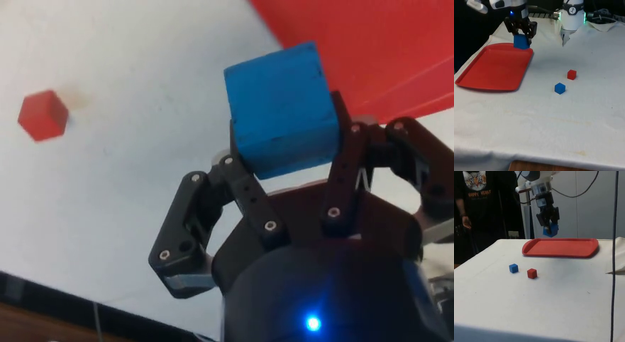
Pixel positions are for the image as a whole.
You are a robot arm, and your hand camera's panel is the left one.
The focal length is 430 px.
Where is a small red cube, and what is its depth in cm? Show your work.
Location: (42, 114)
Edge pixels: (18, 123), (66, 109)
Size in pixels = √((66 − 18)² + (123 − 109)²) = 50 px
True size ≈ 4.3 cm
Distance = focal length × true size / size in pixels = 430 × 4.3 / 50 = 37.0 cm
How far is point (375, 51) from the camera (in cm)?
37.5
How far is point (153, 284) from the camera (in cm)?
70.6
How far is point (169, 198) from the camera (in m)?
0.52
